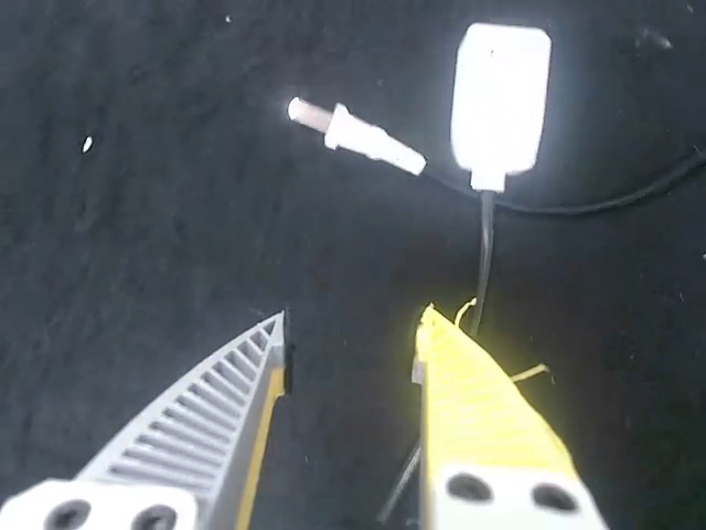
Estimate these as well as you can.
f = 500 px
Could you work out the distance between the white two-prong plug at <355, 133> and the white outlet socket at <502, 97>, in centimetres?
5.6cm.

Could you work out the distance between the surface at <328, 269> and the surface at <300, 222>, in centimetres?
2.2cm.

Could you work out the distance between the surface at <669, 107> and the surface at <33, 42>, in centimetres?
25.8cm.

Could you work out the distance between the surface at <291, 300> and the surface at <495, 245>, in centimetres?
8.4cm.

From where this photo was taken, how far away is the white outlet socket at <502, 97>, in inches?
7.2in.

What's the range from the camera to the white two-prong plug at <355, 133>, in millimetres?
200mm.

